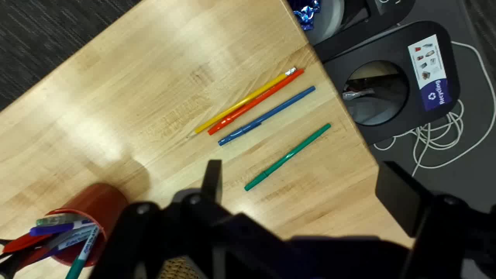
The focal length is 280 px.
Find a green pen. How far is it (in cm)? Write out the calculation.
Position in the image: (316, 135)
Edge pixels: (244, 189), (330, 124)
Size in pixels = √((330 - 244)² + (189 - 124)²) = 108 px
True size ≈ 15.4 cm
Depth = focal length × true size / size in pixels = 280 × 15.4 / 108 = 39.9 cm
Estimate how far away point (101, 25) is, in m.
1.36
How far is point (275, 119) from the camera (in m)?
0.40
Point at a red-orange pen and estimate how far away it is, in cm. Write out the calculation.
Position in the image: (229, 118)
Edge pixels: (208, 133), (303, 69)
Size in pixels = √((303 - 208)² + (133 - 69)²) = 115 px
True size ≈ 15.4 cm
Depth = focal length × true size / size in pixels = 280 × 15.4 / 115 = 37.5 cm
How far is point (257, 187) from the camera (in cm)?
42.6
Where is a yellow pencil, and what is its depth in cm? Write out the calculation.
Position in the image: (281, 76)
Edge pixels: (188, 137), (295, 68)
Size in pixels = √((295 - 188)² + (137 - 68)²) = 127 px
True size ≈ 17.5 cm
Depth = focal length × true size / size in pixels = 280 × 17.5 / 127 = 38.6 cm
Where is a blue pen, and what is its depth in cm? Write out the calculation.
Position in the image: (248, 127)
Edge pixels: (219, 144), (315, 88)
Size in pixels = √((315 - 219)² + (144 - 88)²) = 111 px
True size ≈ 15.2 cm
Depth = focal length × true size / size in pixels = 280 × 15.2 / 111 = 38.3 cm
